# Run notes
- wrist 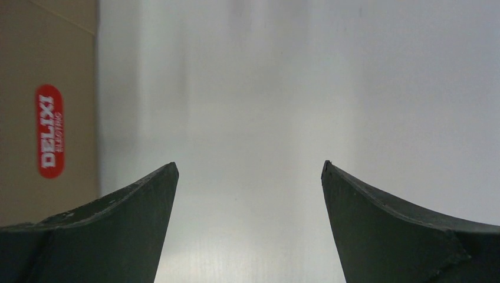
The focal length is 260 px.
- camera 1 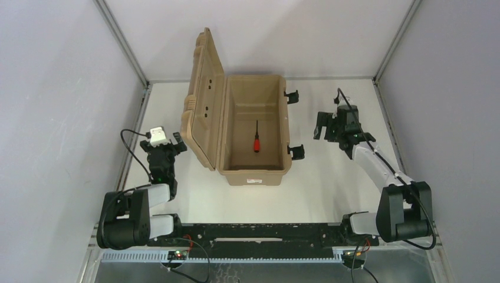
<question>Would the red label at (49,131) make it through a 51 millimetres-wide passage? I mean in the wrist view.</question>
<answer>yes</answer>
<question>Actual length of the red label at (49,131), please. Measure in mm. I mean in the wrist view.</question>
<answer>roughly 79 millimetres</answer>
